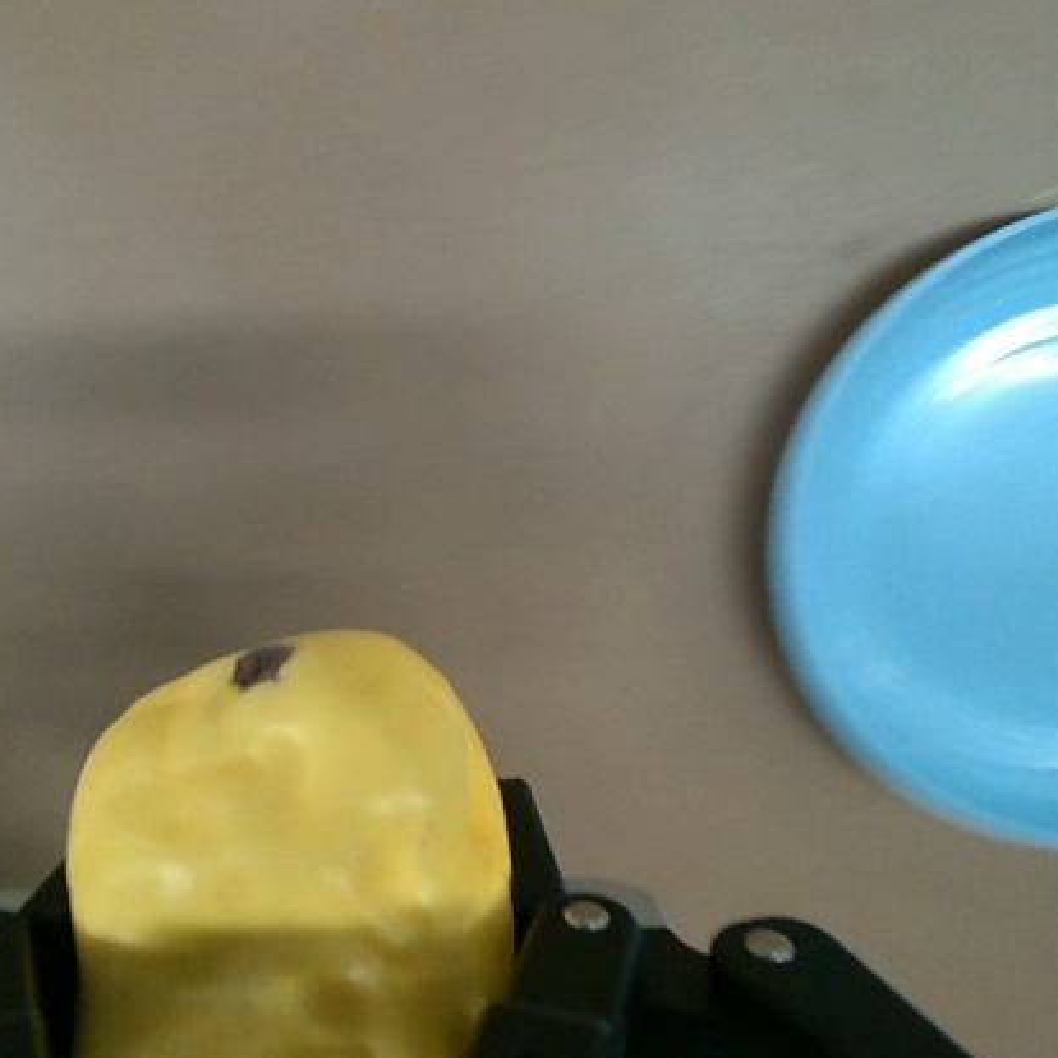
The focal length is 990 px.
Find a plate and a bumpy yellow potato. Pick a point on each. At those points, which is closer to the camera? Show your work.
Plate: at (985, 512), depth ~ 30.7 cm
Bumpy yellow potato: at (292, 859), depth ~ 10.7 cm
Compare the depths: 10.7 < 30.7
Answer: bumpy yellow potato
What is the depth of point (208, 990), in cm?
10.6
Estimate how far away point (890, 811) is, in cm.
33.1
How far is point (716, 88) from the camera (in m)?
0.302
